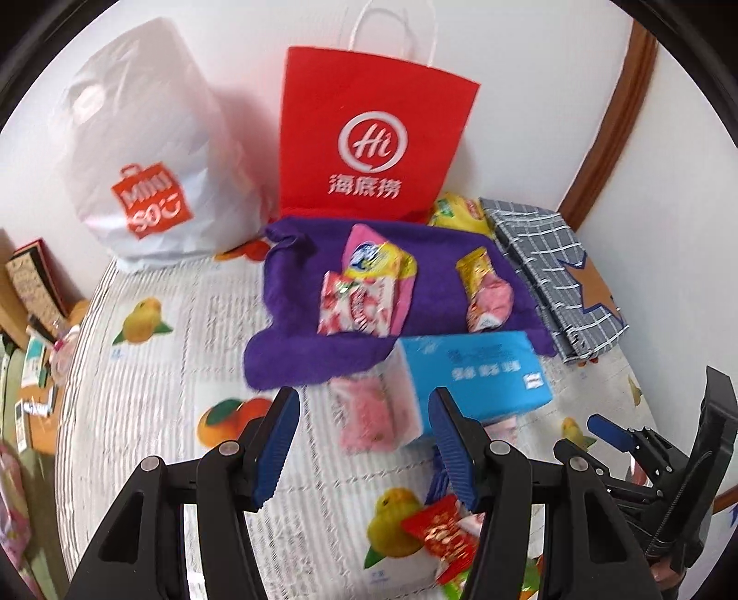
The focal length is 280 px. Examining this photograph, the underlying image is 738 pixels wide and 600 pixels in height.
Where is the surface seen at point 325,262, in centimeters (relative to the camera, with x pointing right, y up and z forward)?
(-4.9, 7.5, 36.3)

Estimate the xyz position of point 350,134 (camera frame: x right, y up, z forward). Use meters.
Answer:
(-0.015, 0.221, 0.284)

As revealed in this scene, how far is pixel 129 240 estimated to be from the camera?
10.04 inches

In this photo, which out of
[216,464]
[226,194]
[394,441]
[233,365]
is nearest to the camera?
[216,464]

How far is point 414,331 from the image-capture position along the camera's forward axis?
32.0 centimetres

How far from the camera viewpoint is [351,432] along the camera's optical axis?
217mm

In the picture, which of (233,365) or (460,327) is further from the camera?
(460,327)

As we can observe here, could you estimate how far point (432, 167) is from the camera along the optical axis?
33.4 cm

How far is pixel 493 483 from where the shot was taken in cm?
6.4

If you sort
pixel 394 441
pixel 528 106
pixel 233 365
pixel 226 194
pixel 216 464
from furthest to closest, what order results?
pixel 528 106 → pixel 226 194 → pixel 233 365 → pixel 394 441 → pixel 216 464

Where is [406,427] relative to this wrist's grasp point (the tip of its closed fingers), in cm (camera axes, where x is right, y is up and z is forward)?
(3.6, -5.5, 9.4)

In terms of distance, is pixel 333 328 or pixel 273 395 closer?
pixel 273 395

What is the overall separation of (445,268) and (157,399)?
1.319 feet

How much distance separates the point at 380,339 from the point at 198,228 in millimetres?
252

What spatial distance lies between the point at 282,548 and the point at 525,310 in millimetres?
390

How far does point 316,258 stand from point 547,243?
0.452 m

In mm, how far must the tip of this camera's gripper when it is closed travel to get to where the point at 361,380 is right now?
141

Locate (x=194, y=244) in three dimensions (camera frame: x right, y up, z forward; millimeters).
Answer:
(-214, 97, 305)

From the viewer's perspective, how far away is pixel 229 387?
0.242 m

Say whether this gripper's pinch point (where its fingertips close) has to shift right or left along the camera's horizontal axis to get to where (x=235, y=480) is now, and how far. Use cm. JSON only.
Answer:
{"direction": "left", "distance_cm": 3.6}

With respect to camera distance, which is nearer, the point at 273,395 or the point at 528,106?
the point at 273,395

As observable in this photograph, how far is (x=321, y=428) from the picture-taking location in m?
0.237

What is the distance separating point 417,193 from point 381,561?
426 mm

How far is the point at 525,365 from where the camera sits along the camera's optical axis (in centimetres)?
24.5

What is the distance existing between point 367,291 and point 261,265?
156 millimetres

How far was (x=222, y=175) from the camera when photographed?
26.0 centimetres

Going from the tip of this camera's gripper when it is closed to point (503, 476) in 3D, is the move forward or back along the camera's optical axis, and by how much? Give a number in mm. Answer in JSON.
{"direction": "back", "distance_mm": 69}
